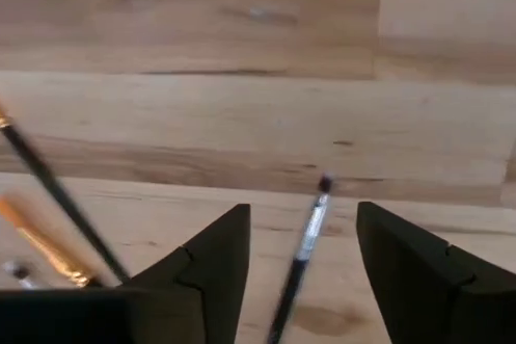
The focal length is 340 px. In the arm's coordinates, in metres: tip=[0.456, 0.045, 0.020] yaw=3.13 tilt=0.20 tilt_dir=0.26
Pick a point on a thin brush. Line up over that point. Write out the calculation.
Thin brush: at (318, 213)
Spot straight below the gripper: (315, 183)
Offset right in the picture ≈ 0.001 m
Offset up in the picture ≈ -0.013 m
Picture right, in the arm's axes = (cos(yaw), sin(yaw)) = (cos(3.13), sin(3.13)) = (-1.000, 0.012)
Picture up, in the arm's axes = (-sin(yaw), cos(yaw)) = (-0.012, -1.000)
Move = offset right * picture right + offset up * picture up = 0.001 * (-1.000, 0.012) + (-0.013) * (-0.012, -1.000) = (-0.001, 0.013) m
Goal = tip + move = (0.456, 0.045) + (-0.001, 0.013) = (0.455, 0.058) m
Distance to move = sqrt((-0.001)^2 + 0.013^2) = 0.013 m
Lined up already (within 0.02 m)? 0.013 < 0.02, so yes
